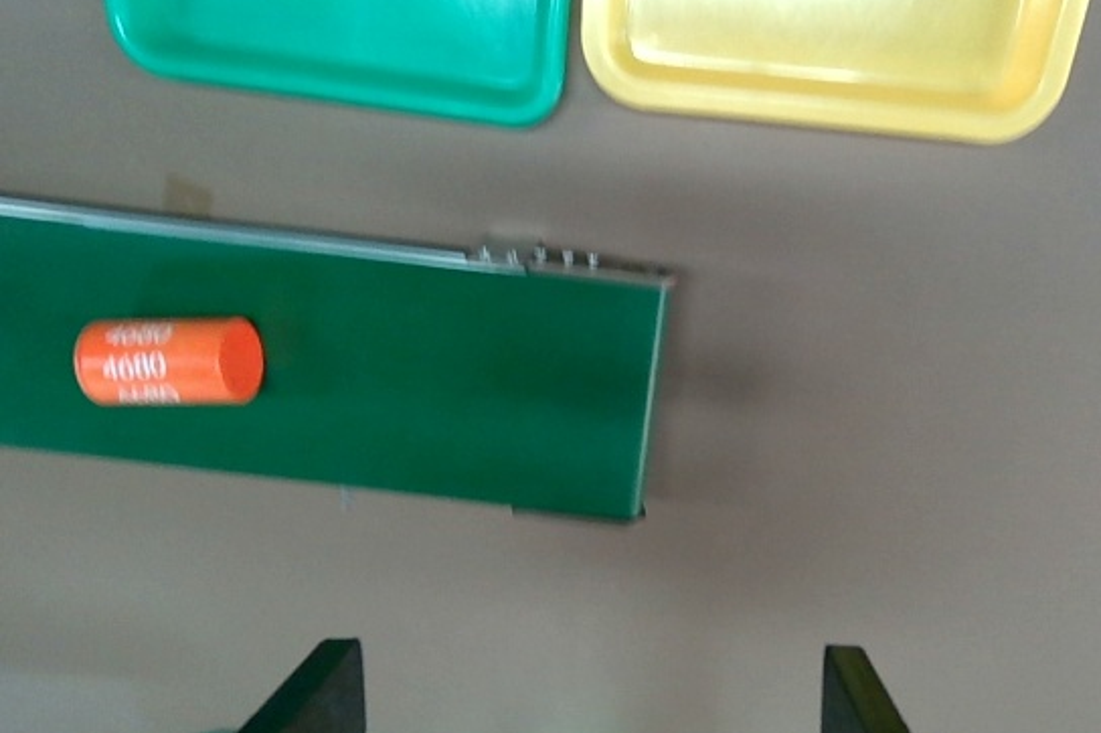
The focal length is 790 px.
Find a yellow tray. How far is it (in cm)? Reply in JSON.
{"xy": [851, 1], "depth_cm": 43.3}
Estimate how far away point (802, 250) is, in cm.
48.5
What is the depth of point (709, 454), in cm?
54.0
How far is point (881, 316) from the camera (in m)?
0.499
